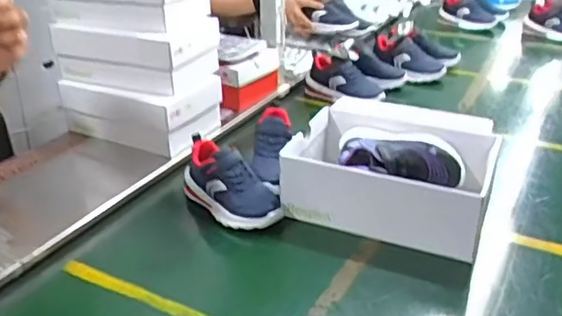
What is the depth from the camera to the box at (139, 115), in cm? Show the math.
Edges: (67, 120), (220, 115)
True size across the view ≈ 30.5 cm
Size in pixels = √((220 - 67)² + (120 - 115)²) = 153 px
Focal length ≈ 560 px
Distance from the camera = focal length × true size / size in pixels = 560 × 30.5 / 153 = 111.6 cm
